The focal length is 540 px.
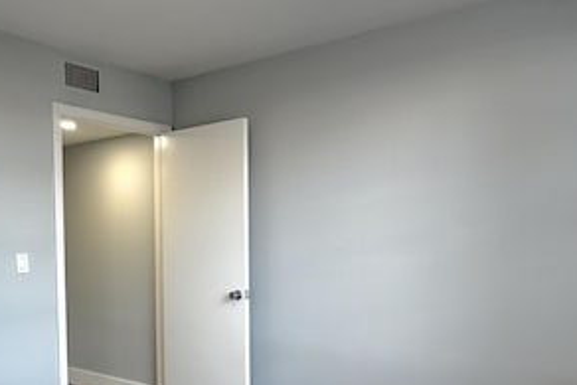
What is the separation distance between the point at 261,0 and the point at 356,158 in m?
1.01

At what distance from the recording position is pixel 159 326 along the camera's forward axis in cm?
409

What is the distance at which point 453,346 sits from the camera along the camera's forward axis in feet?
9.23

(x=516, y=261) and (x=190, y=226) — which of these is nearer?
(x=516, y=261)

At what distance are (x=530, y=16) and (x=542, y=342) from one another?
62.6 inches

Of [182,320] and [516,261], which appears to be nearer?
[516,261]

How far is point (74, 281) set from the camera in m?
5.01

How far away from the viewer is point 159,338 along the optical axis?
13.5 ft

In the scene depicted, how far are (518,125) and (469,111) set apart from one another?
0.26 metres

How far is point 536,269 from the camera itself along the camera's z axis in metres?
2.61

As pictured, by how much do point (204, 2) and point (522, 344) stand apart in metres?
2.34

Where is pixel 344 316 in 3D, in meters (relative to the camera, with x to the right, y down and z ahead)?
(0.35, 0.77, 3.23)

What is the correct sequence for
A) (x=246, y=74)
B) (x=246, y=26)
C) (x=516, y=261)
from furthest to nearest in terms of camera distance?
(x=246, y=74) → (x=246, y=26) → (x=516, y=261)

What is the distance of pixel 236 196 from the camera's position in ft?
12.0

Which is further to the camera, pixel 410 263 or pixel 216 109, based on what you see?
pixel 216 109

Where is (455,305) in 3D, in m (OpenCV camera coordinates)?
(0.90, 0.61, 2.82)

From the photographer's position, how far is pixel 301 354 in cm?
340

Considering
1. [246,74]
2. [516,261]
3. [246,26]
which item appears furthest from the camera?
[246,74]

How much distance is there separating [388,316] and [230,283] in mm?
1135

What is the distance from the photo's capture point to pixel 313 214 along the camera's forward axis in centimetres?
342

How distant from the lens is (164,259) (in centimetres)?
403

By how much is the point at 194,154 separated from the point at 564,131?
2.36 m

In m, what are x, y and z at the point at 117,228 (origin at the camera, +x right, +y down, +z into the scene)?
(-1.48, 0.33, 4.68)
